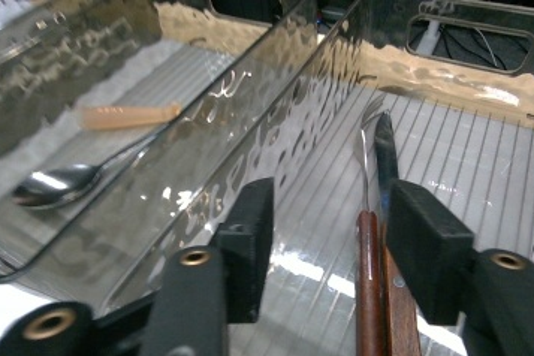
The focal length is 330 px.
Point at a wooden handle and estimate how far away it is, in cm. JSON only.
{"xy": [370, 313], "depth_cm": 15.9}
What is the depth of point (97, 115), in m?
0.261
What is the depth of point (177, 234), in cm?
13.0
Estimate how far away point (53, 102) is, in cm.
25.4
